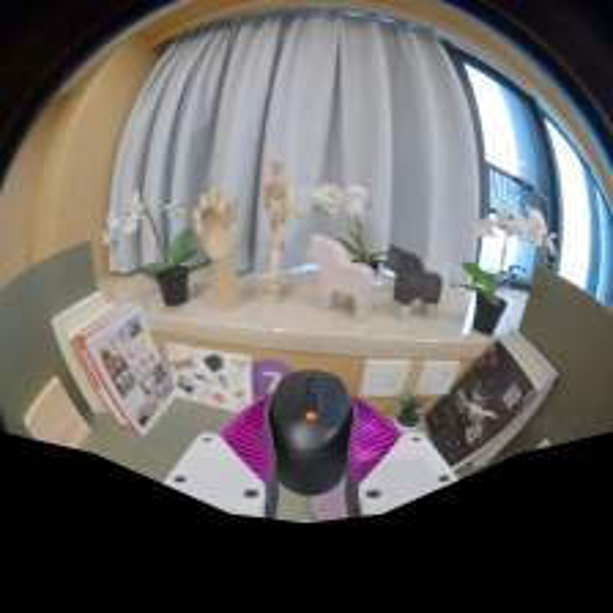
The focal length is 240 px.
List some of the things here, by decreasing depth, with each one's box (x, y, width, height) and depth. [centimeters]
1. wooden mannequin: [263, 159, 41, 137]; 49.0 cm
2. white potted orchid: [101, 192, 96, 114]; 48.3 cm
3. white potted orchid: [312, 183, 74, 88]; 48.0 cm
4. white sticker sheet: [167, 342, 88, 71]; 47.8 cm
5. pink horse figurine: [306, 235, 69, 85]; 46.6 cm
6. black animal figurine: [383, 246, 60, 74]; 44.4 cm
7. white wall socket: [358, 361, 52, 36]; 43.8 cm
8. wooden mannequin: [194, 192, 47, 120]; 43.1 cm
9. white wall socket: [416, 361, 44, 36]; 42.9 cm
10. small green potted plant: [397, 391, 27, 41]; 41.0 cm
11. small green potted plant: [457, 263, 63, 71]; 39.1 cm
12. red and white book: [79, 304, 96, 131]; 36.4 cm
13. black book: [427, 342, 109, 129]; 31.7 cm

